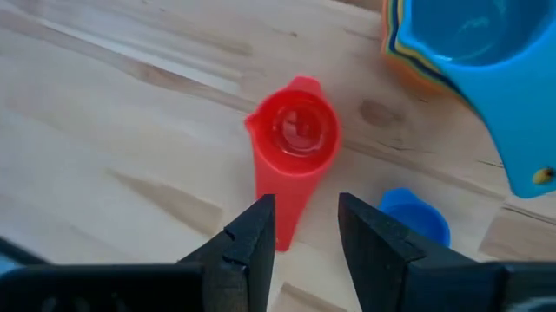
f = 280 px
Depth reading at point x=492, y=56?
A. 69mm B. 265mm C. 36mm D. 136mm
D. 136mm
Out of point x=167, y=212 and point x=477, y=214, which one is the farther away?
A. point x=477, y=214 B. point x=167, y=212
B. point x=167, y=212
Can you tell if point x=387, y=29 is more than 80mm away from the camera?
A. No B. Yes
B. Yes
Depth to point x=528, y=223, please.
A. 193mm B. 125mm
A. 193mm
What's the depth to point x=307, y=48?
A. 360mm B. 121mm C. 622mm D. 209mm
D. 209mm
